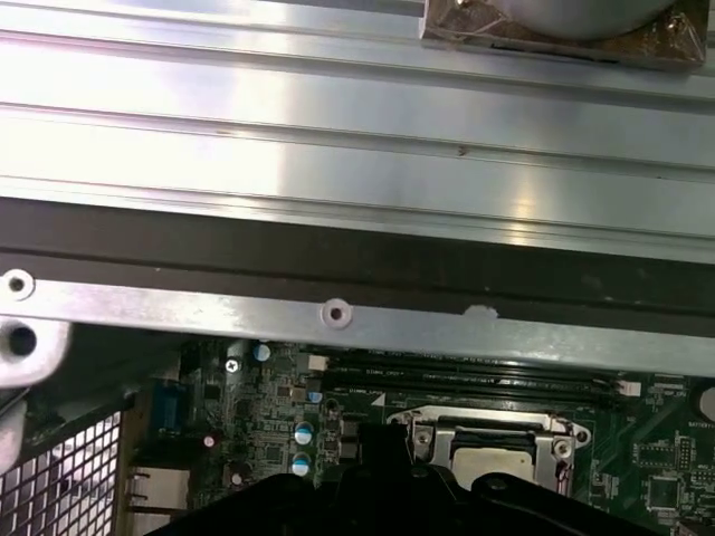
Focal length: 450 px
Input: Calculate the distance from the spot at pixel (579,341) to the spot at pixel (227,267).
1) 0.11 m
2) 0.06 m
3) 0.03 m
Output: 2) 0.06 m
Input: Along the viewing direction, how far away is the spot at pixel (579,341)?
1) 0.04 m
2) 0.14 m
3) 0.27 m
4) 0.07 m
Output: 4) 0.07 m
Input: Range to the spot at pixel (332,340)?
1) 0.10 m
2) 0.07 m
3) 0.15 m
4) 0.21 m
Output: 2) 0.07 m
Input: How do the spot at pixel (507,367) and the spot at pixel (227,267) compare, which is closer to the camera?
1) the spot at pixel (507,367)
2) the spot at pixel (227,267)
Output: 2) the spot at pixel (227,267)
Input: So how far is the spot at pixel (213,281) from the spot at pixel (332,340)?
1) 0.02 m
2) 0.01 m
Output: 1) 0.02 m
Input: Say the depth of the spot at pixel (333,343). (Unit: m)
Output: 0.07 m.
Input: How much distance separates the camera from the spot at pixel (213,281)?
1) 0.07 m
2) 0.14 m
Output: 1) 0.07 m
